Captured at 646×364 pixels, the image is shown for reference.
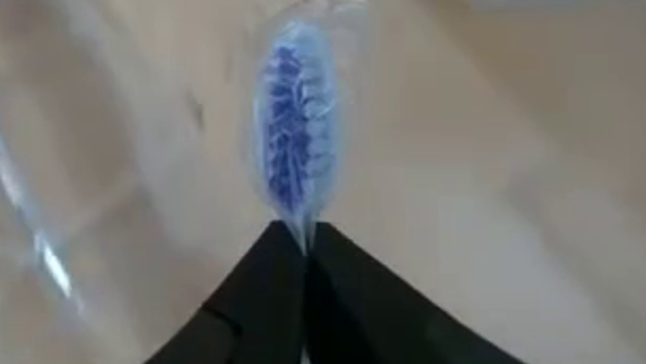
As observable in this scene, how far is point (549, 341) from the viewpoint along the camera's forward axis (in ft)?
0.62

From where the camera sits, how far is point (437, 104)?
0.21 metres

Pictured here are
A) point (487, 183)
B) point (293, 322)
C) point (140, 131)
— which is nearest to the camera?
point (293, 322)

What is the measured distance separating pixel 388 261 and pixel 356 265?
0.372 feet

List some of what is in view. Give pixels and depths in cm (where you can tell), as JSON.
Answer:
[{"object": "cup", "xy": [14, 140], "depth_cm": 23.4}, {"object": "wrapped toothbrush", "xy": [293, 130]}]

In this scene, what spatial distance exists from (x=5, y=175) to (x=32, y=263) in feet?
0.12

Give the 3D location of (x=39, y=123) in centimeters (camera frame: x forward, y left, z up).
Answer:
(23.4, 10.1, 2.1)

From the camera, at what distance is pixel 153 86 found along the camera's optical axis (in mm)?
233

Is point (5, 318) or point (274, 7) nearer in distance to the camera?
point (5, 318)

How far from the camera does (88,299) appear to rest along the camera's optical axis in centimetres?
21.0

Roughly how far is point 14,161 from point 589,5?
0.20 meters

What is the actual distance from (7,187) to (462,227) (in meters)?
0.15

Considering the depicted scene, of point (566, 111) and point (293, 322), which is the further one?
point (566, 111)

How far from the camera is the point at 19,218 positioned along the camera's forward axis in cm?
22.3

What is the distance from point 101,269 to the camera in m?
0.21

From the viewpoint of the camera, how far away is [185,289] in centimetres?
20.6

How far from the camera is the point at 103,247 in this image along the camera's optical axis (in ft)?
0.70

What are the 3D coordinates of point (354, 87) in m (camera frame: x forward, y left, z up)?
(0.221, -0.009, 0.030)
